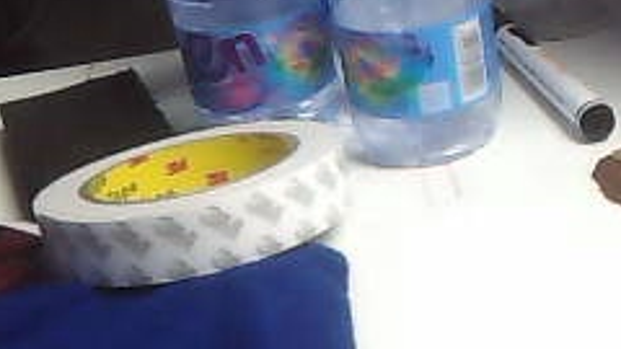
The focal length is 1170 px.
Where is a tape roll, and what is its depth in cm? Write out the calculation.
Position in the image: (185, 205)
Edges: (46, 241), (342, 167)
Size in the image = √((342 - 46)² + (241 - 167)²) = 305 px
Physical size ≈ 10.9 cm
Depth = focal length · physical size / size in the image = 1170 · 10.9 / 305 = 41.8 cm
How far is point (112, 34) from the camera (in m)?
2.518
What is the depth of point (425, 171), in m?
0.494
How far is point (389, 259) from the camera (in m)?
0.440
